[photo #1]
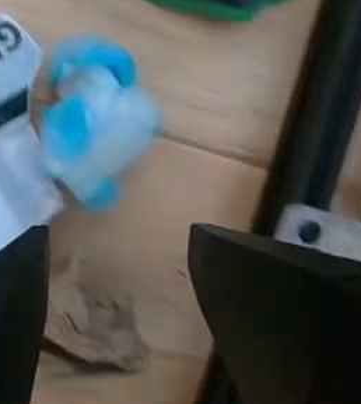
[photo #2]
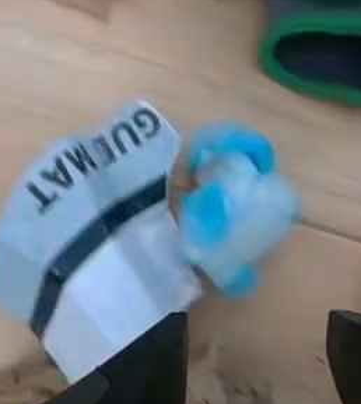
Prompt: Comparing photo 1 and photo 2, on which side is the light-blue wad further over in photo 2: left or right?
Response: Right

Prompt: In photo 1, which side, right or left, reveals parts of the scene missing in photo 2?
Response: Right

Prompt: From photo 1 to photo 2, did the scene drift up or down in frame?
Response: Down

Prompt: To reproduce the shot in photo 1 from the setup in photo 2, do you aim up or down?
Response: Down

